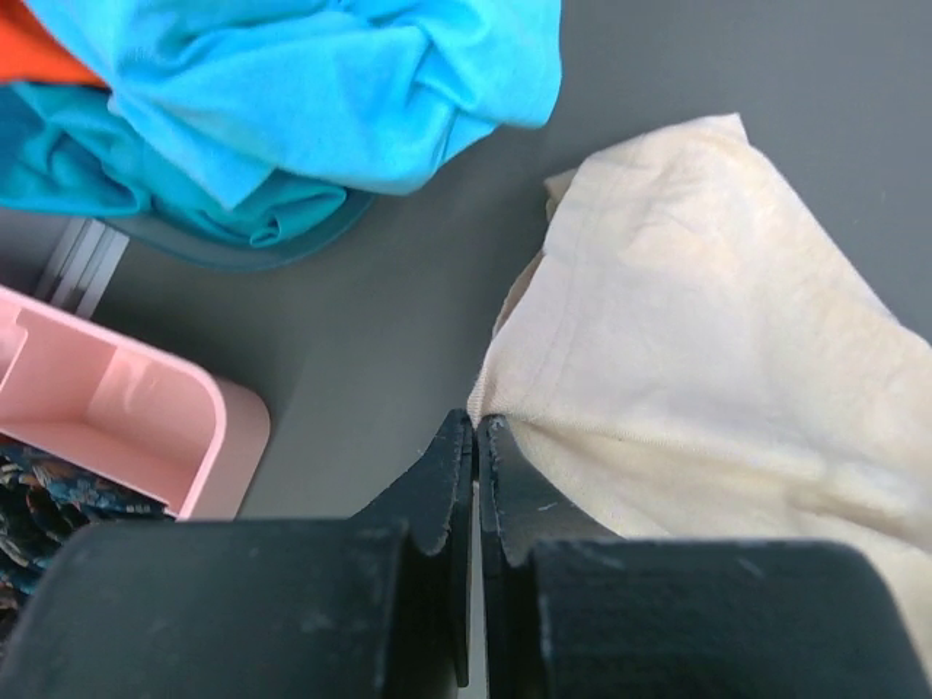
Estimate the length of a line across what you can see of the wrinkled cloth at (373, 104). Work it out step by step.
Real size ≈ 18.3 cm
Opposite edges: (109, 104), (554, 104)
Apparent size = 554 − 109 = 445 px
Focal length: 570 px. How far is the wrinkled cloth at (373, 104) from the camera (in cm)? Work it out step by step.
Distance = focal length × real size / apparent size = 570 × 18.3 / 445 = 23.4 cm
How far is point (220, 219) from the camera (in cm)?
27.2
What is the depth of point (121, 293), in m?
0.344
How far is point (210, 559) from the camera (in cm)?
3.3
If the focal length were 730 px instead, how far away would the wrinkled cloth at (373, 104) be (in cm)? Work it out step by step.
Distance = focal length × real size / apparent size = 730 × 18.3 / 445 = 30.0 cm
